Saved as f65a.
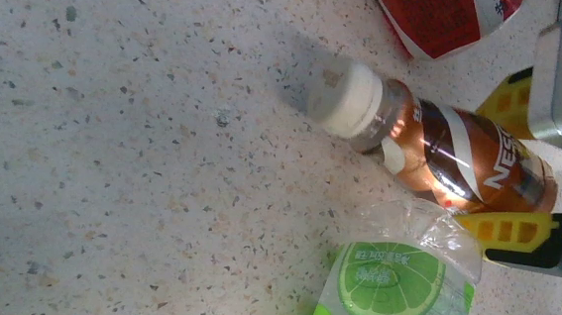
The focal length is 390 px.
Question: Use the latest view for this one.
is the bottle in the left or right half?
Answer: right

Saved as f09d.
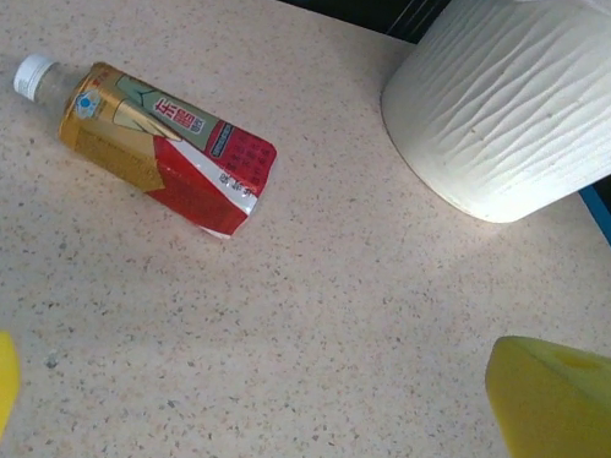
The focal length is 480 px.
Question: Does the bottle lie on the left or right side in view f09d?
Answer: left

